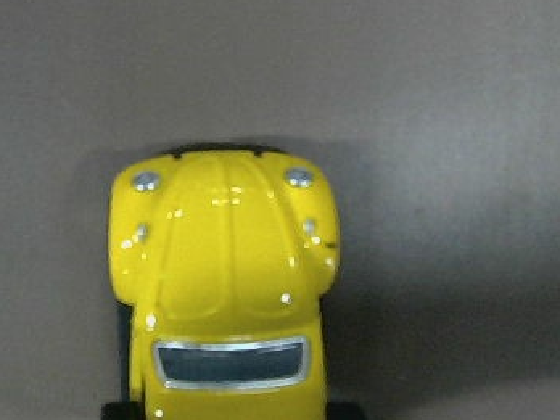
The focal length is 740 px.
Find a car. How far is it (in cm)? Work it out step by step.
Position in the image: (221, 230)
Edge pixels: (129, 351), (322, 351)
Size in pixels = 322 - 129 = 193 px
Physical size ≈ 3.7 cm
Depth = focal length · physical size / size in pixels = 740 · 3.7 / 193 = 14.2 cm
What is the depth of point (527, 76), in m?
0.171
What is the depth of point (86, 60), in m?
0.170
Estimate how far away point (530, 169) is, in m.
0.174
